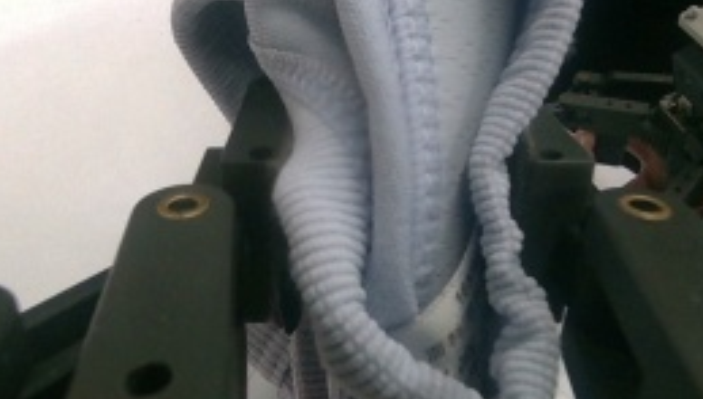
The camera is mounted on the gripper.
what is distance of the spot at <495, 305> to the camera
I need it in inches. 3.5 inches.
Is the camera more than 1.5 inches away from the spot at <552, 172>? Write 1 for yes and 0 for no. 1
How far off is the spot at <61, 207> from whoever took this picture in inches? 10.1 inches.
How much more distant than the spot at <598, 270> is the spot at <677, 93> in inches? 9.3 inches.
